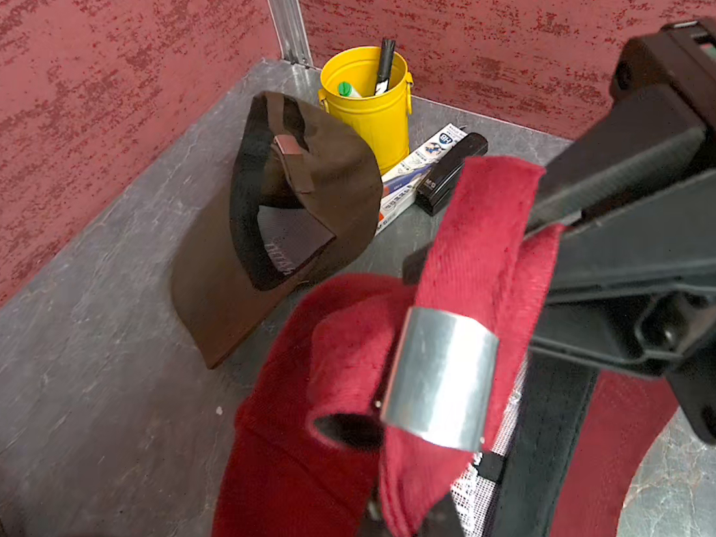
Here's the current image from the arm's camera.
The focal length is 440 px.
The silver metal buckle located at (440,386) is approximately 0.017 metres in width.
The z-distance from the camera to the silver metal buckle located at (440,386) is 0.076 metres.
